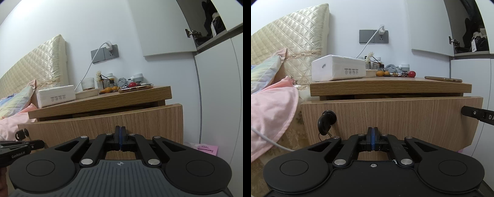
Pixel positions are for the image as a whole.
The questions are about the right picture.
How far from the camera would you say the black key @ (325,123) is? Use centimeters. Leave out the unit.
13.1
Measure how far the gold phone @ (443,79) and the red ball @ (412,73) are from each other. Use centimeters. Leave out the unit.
22.4
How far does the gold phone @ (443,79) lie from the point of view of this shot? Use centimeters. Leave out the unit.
23.9
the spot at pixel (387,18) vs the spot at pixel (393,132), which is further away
spot at pixel (387,18)
